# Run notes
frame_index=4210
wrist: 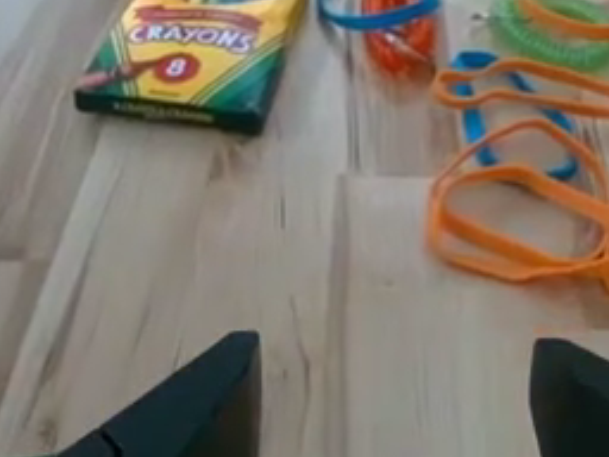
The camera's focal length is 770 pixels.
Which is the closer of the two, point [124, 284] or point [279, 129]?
Point [124, 284].
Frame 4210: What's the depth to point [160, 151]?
28.2 centimeters.
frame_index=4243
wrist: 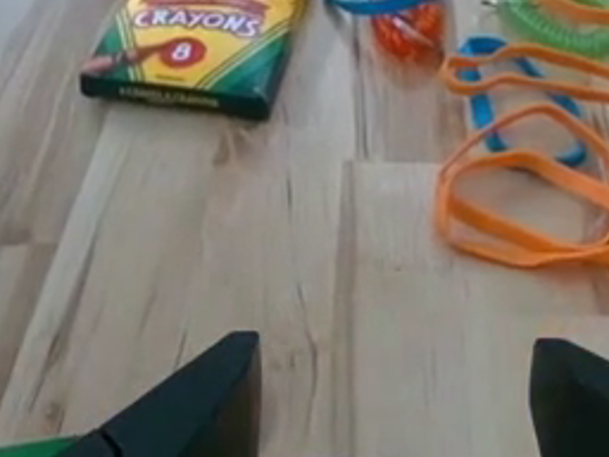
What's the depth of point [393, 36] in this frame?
30.4 centimeters.
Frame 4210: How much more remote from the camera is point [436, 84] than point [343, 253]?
4.6 centimeters.
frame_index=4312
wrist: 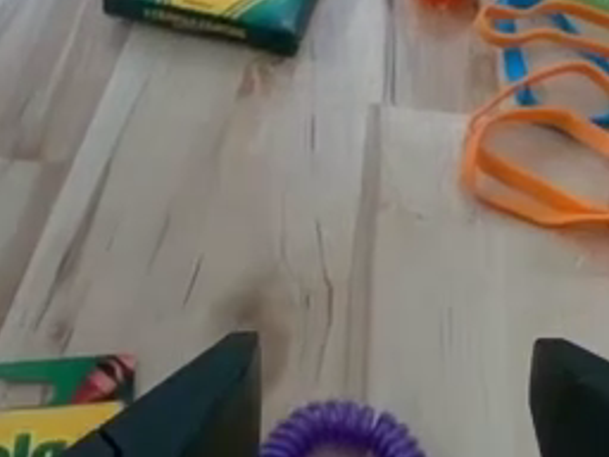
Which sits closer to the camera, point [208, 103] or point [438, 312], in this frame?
Point [438, 312].
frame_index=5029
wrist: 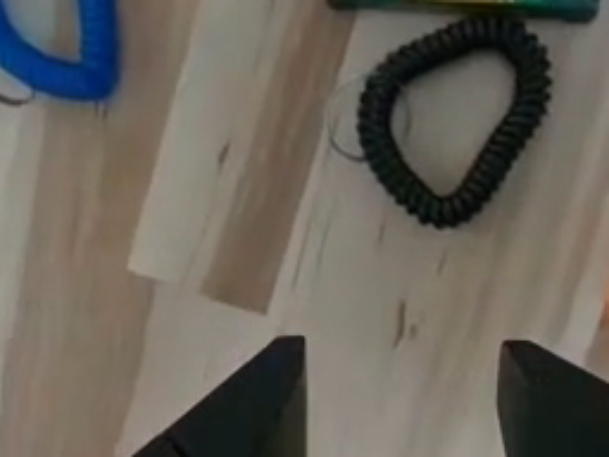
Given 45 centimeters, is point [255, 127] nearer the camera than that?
Yes.
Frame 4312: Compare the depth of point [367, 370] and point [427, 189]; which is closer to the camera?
Point [367, 370].
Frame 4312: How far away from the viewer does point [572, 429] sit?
9.0 centimeters.
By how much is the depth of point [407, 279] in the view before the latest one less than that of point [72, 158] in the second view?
6.1 centimeters.
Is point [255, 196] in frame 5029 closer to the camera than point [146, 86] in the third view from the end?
Yes.
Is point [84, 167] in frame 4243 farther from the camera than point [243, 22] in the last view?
Yes.
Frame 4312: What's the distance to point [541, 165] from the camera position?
24.3 centimeters.
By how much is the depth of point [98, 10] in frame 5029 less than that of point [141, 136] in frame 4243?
6.2 centimeters.
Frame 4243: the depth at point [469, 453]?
19.1 centimeters.
